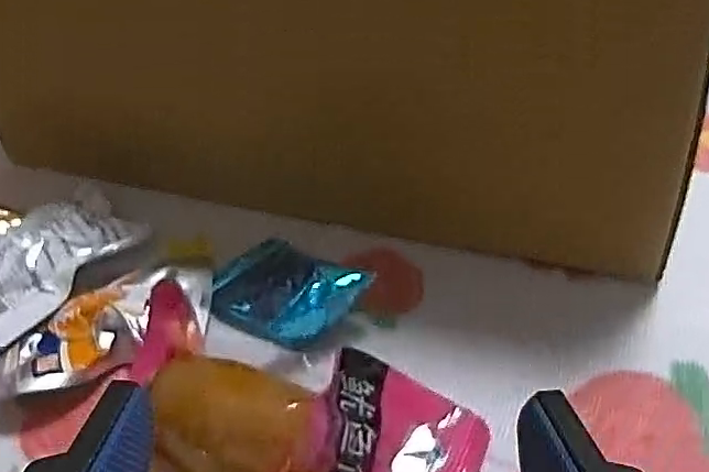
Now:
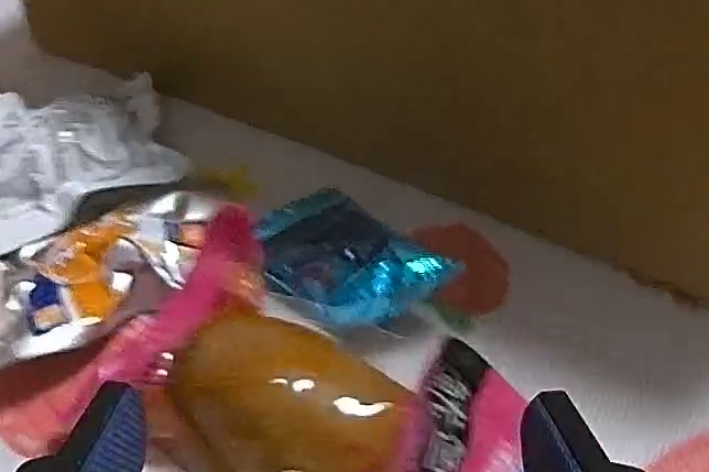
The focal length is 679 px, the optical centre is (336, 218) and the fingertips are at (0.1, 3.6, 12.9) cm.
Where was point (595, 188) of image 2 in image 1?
[476, 198]
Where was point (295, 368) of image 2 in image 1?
[224, 390]
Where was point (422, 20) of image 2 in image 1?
[310, 95]
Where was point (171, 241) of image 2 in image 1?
[145, 297]
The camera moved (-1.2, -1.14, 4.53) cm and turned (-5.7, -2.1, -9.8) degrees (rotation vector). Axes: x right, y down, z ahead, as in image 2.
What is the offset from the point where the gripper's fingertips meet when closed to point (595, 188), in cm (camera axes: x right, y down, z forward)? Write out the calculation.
Same point in image 1: (476, 198)
Lens distortion: too large to triangulate
Depth ≈ 16.6 cm
Right of the camera ≈ 6.7 cm
Down from the camera ≈ -0.8 cm
From the fingertips = (right, down, depth) − fingertips = (6.7, -0.8, 16.6) − (0.1, 3.6, 12.9) = (6.6, -4.4, 3.7) cm
Would the fingertips close on that exact spot? no
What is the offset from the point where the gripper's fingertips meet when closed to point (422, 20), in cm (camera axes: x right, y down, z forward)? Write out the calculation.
Same point in image 1: (310, 95)
Lens distortion: small
With the camera's turn undone = (310, 95) rotated by (5.7, 2.1, 9.8) degrees = (362, 23)
Shift in x = 362 − 422 = -60 px
Pixels from centre = 362 − 336 = 26 px
Depth = (focal length × move right − pixels from centre × move ahead) ÷ shift = (679 × (-1.2) − 26 × 4.53) ÷ (-60) = (-814.8 − 117.78) ÷ (-60) = -932.58 ÷ (-60) = 15.5 cm
Right of the camera ≈ 2.1 cm
Down from the camera ≈ -4.7 cm
From the fingertips = (right, down, depth) − fingertips = (2.1, -4.7, 15.5) − (0.1, 3.6, 12.9) = (2.0, -8.3, 2.6) cm
Would the fingertips close on that exact spot? no
